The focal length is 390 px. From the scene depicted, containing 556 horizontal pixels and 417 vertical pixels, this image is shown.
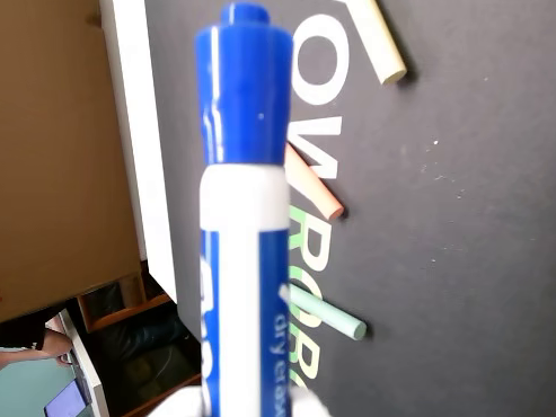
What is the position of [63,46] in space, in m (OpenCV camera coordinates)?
(-0.246, -0.186, 0.448)

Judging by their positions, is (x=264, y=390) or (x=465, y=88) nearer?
(x=264, y=390)

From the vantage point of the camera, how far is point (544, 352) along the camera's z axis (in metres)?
0.14

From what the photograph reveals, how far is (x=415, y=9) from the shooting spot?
14.6cm

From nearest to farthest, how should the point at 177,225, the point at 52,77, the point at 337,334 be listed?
the point at 337,334 < the point at 177,225 < the point at 52,77

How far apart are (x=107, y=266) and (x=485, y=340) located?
52.8 centimetres

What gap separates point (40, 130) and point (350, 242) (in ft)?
1.39

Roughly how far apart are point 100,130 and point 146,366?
6.435 ft

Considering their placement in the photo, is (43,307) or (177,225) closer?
(177,225)

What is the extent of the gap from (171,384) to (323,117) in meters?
2.28

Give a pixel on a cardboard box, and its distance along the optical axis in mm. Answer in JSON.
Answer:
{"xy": [16, 149], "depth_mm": 448}

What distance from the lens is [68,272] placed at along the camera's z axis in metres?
0.53

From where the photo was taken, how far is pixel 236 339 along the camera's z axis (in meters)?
0.08

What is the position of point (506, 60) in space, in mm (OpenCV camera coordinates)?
(71, -46, 127)

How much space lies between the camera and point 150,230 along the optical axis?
0.44 metres

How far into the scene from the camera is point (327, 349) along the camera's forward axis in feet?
0.76

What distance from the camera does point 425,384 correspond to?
18.0 cm

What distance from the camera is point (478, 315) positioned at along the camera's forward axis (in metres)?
0.15
